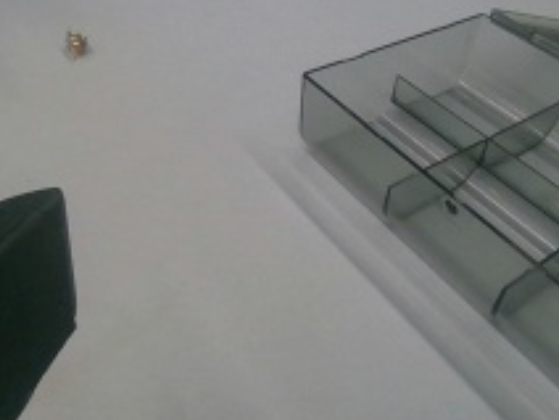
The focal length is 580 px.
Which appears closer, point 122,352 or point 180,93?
point 122,352

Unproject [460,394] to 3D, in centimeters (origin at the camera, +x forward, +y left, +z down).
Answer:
(19.9, -6.1, 6.3)

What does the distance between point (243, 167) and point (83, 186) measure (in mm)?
73

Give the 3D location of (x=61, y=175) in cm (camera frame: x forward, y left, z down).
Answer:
(26.0, 9.9, -1.6)

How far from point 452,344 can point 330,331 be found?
0.044 m

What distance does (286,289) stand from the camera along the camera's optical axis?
0.738 ft

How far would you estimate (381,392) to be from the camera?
198mm

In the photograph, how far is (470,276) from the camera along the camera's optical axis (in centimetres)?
21.3

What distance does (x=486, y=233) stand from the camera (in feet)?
0.633

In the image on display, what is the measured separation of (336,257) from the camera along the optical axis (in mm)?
238

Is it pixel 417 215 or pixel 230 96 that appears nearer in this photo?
pixel 417 215

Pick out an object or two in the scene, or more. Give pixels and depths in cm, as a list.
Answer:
- box (533, 183): 26.4 cm

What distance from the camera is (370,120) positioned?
0.296 m

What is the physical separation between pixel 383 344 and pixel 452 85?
175mm

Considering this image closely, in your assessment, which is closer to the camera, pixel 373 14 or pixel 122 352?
pixel 122 352

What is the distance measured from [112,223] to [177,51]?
142 mm

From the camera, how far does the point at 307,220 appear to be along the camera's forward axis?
251mm

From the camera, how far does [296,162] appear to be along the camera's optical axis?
27.7cm
